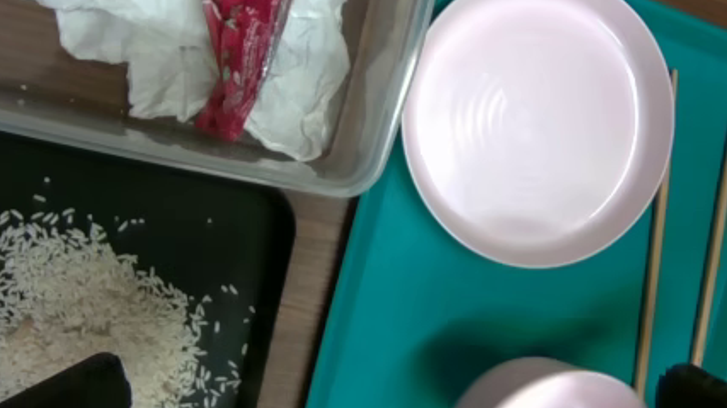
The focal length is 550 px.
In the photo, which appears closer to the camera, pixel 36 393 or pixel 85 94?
pixel 36 393

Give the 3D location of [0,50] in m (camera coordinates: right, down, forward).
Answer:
(-0.191, -0.081, 0.298)

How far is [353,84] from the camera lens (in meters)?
0.327

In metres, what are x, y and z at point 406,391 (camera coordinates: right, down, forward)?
(0.028, 0.123, 0.363)

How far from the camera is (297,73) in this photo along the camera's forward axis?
0.319m

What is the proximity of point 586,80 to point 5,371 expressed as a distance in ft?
1.274

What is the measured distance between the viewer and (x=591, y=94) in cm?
35.9

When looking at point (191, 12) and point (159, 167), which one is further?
point (159, 167)

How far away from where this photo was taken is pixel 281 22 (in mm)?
303

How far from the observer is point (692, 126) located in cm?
38.1

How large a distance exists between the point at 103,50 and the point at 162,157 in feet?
0.336

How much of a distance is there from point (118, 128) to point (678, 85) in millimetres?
361

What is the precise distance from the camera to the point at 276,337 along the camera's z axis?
347 millimetres

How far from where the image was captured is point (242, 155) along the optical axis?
0.295 m

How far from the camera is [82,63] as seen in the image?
304 millimetres

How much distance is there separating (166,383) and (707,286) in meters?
0.376

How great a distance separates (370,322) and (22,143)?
22.2 centimetres

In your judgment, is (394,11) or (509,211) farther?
(509,211)

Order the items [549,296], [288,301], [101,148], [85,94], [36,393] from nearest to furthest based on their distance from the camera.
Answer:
1. [36,393]
2. [101,148]
3. [85,94]
4. [288,301]
5. [549,296]

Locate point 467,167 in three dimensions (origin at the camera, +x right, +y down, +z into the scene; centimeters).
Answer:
(6.6, -2.3, 34.9)

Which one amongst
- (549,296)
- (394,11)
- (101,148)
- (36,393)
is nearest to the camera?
(36,393)

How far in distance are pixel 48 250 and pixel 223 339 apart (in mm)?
108

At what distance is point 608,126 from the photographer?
364mm
